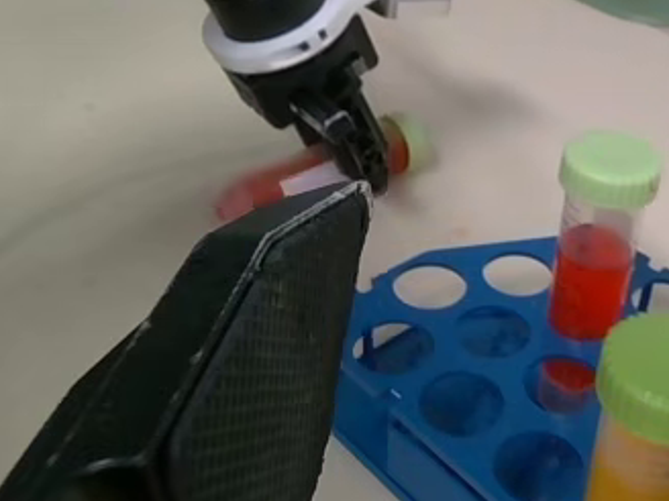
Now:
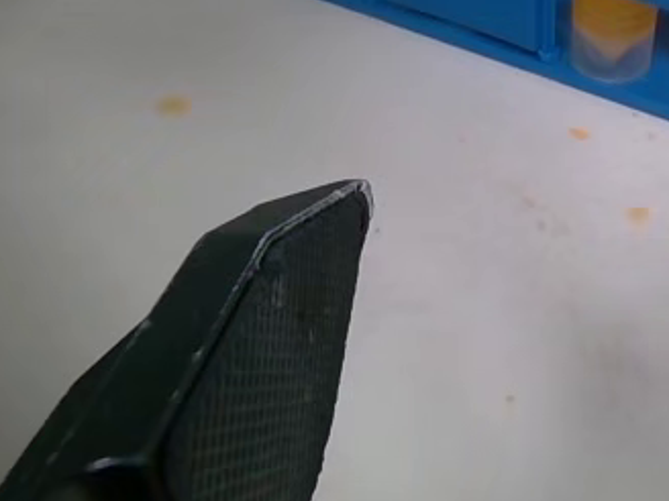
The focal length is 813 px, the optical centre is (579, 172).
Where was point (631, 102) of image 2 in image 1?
out of view
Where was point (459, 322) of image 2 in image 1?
out of view
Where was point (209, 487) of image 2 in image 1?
on the gripper
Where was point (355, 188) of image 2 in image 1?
on the gripper
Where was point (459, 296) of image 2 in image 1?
out of view
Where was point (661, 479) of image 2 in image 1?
out of view
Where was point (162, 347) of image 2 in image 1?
on the gripper
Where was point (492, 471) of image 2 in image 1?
out of view
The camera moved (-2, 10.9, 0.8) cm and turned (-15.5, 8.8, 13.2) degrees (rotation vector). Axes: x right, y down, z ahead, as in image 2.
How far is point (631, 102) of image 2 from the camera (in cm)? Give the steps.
Same point in image 1: out of view, so can't triangulate
Estimated depth ≈ 26.5 cm
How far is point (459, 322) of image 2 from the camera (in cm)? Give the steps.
Same point in image 1: out of view, so can't triangulate
Estimated depth ≈ 20.8 cm
